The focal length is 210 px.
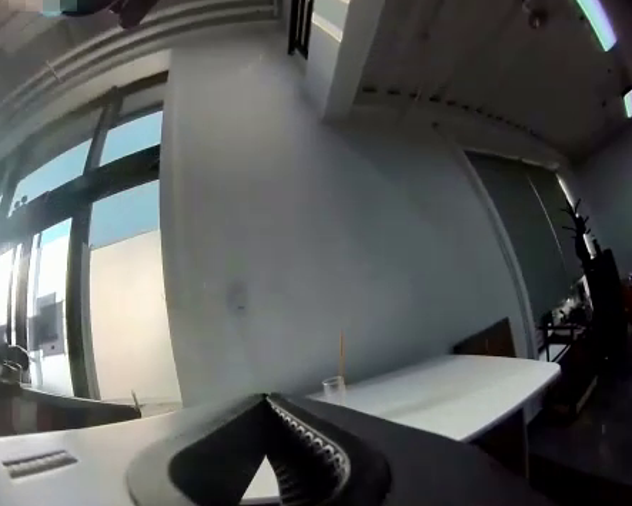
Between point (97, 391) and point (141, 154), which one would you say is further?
point (141, 154)

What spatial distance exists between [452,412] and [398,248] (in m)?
0.943

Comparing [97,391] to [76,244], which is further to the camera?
[76,244]

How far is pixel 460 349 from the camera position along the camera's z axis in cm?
106.4

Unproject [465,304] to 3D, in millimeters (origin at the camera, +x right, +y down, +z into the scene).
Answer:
(928, 277, 1212)

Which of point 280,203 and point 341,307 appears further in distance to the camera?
point 280,203

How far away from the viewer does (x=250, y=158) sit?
128.1 cm

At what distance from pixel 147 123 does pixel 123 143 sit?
328 mm

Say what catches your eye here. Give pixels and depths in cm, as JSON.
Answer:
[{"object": "cup", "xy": [333, 388], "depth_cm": 51.5}]

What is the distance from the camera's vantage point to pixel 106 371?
2.883 ft

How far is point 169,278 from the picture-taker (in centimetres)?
91.2

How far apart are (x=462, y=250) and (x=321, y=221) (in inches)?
37.81

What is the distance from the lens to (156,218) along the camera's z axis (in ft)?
4.418

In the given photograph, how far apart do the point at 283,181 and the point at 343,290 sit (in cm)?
70.7

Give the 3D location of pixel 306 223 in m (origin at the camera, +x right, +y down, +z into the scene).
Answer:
(-0.052, -0.163, 1.184)

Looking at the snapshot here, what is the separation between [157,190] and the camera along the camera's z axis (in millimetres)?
1444

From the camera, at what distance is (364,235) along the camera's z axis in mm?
1224

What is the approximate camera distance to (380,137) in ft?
5.151
